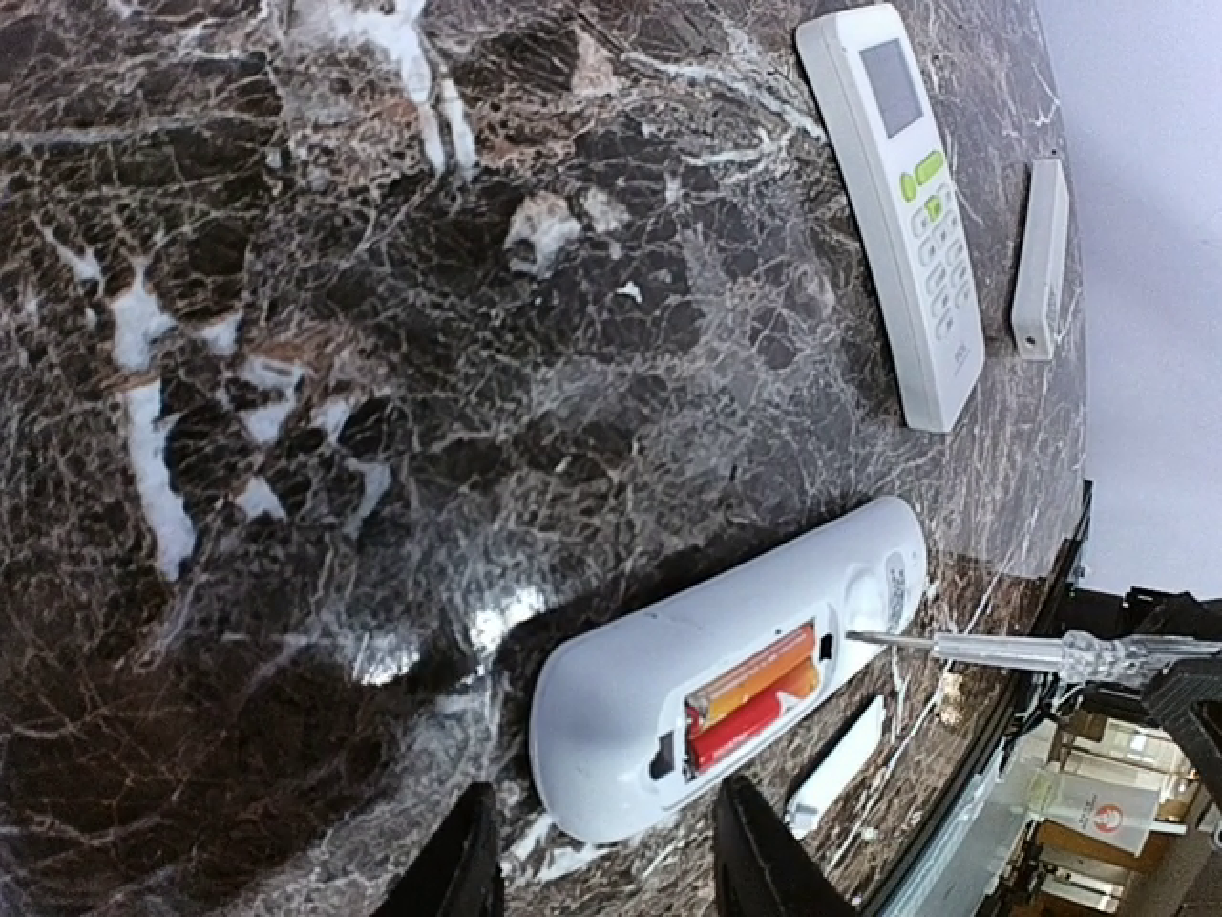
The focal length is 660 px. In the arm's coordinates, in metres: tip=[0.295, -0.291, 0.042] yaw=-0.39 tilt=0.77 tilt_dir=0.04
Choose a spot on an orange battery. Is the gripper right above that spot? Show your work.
Orange battery: at (728, 692)
Going straight down, the gripper lands at: (535, 759)
Offset right in the picture ≈ 0.038 m
Offset up in the picture ≈ 0.004 m
Picture right, in the arm's axes = (cos(yaw), sin(yaw)) = (cos(-0.39), sin(-0.39)) = (0.925, -0.380)
Picture up, in the arm's axes = (-sin(yaw), cos(yaw)) = (0.380, 0.925)
Move = offset right · picture right + offset up · picture up = 0.038 · (0.925, -0.380) + 0.004 · (0.380, 0.925) = (0.037, -0.011) m
Target = tip + move = (0.295, -0.291) + (0.037, -0.011) = (0.332, -0.302) m
Distance to move = √(0.037² + (-0.011)²) = 0.039 m
Lined up (within 0.02 m)? 0.039 ≥ 0.02, so no
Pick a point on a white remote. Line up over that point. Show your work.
White remote: at (854, 52)
Going straight down, the gripper lands at: (535, 759)
Offset right in the picture ≈ 0.098 m
Offset up in the picture ≈ 0.155 m
Picture right, in the arm's axes = (cos(yaw), sin(yaw)) = (cos(-0.39), sin(-0.39)) = (0.925, -0.380)
Picture up, in the arm's axes = (-sin(yaw), cos(yaw)) = (0.380, 0.925)
Move = offset right · picture right + offset up · picture up = 0.098 · (0.925, -0.380) + 0.155 · (0.380, 0.925) = (0.150, 0.106) m
Target = tip + move = (0.295, -0.291) + (0.150, 0.106) = (0.445, -0.185) m
Distance to move = √(0.150² + 0.106²) = 0.184 m
Already lined up (within 0.02 m)? 0.184 ≥ 0.02, so no
